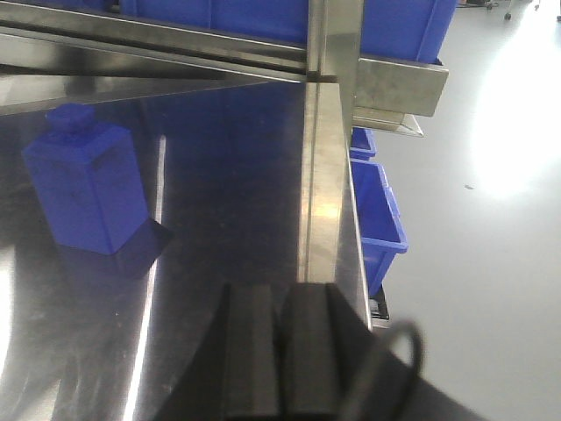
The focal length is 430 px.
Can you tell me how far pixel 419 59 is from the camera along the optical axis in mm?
604

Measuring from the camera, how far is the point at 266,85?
1.766 feet

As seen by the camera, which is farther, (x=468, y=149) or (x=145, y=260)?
(x=468, y=149)

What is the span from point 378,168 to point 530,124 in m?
1.85

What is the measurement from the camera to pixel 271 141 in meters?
0.42

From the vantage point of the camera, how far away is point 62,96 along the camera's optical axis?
501mm

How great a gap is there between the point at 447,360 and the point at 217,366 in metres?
1.44

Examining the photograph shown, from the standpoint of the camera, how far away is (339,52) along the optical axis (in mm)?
532

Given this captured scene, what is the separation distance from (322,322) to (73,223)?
0.23m

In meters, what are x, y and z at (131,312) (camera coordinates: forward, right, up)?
(0.243, -0.083, -0.065)

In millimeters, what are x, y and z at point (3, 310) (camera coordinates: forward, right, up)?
(244, -155, -64)

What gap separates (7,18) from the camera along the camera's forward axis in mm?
580

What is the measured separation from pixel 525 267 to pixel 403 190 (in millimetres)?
580

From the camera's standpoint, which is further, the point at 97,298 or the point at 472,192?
the point at 472,192

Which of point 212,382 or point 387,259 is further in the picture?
point 387,259

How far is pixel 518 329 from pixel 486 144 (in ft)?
4.03

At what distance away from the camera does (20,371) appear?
0.21 m

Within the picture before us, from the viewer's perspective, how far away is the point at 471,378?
129.3 centimetres

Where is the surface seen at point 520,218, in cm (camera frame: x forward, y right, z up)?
(189.4, 104.3, -9.8)

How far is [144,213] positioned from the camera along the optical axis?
0.30 metres

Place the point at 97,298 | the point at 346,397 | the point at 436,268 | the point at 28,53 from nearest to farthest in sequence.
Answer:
the point at 346,397 < the point at 97,298 < the point at 28,53 < the point at 436,268

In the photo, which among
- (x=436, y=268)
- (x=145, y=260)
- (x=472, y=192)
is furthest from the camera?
(x=472, y=192)

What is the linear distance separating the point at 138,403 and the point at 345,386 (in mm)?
154
